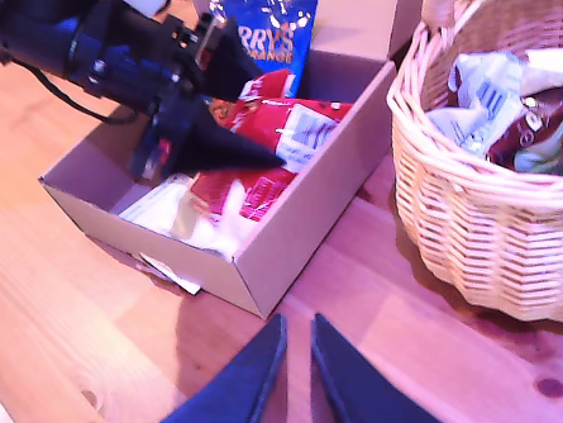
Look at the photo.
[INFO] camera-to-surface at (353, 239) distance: 15.9 in
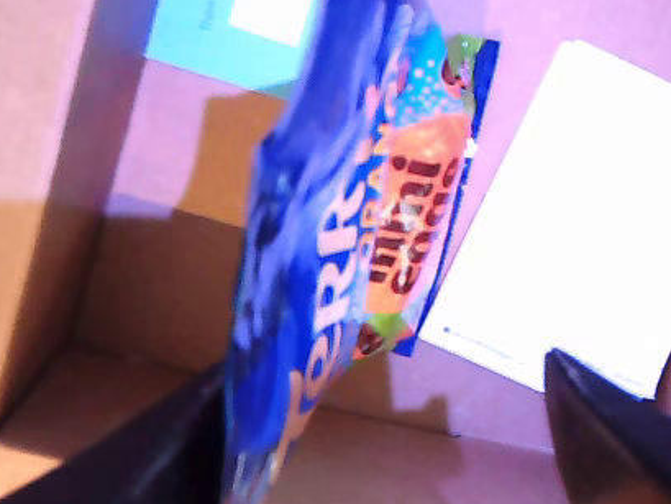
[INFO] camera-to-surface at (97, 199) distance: 9.0 in
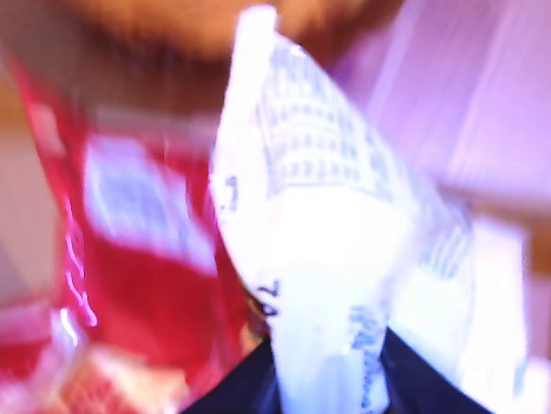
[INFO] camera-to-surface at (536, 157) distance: 11.0 in
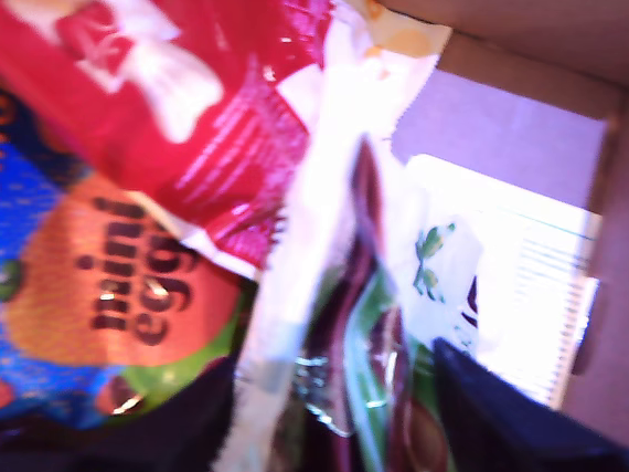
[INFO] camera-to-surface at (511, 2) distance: 6.6 in
